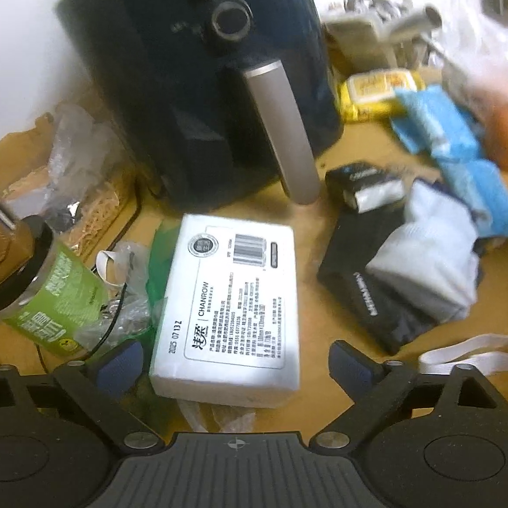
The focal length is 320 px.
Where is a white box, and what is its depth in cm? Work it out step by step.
Pixel: (227, 338)
Opposite edges: (163, 303), (297, 320)
Apparent size = √((297 − 163)² + (320 − 303)²) = 135 px
Actual size ≈ 8.2 cm
Distance from the camera = focal length × actual size ÷ apparent size = 320 × 8.2 ÷ 135 = 19.4 cm
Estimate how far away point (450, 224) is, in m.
0.185
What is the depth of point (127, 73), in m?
0.216
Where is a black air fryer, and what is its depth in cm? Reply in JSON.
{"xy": [210, 74], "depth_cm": 22.2}
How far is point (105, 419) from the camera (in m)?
0.065
